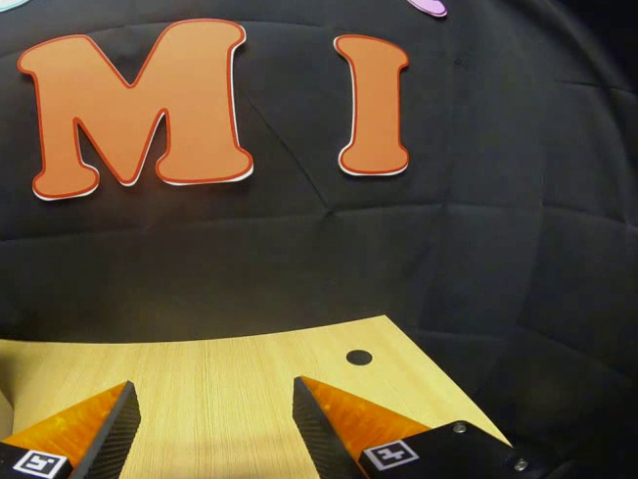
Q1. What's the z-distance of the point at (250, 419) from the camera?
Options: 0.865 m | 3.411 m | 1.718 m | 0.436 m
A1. 0.436 m

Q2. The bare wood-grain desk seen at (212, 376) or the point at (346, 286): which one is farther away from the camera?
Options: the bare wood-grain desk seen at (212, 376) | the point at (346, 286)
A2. the point at (346, 286)

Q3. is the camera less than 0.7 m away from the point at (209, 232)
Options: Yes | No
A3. Yes

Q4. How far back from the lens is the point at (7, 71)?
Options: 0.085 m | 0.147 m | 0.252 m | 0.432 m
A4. 0.252 m

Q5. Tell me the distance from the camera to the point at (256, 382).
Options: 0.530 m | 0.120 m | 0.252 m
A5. 0.530 m

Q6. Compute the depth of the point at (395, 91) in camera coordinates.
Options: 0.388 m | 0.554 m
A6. 0.554 m

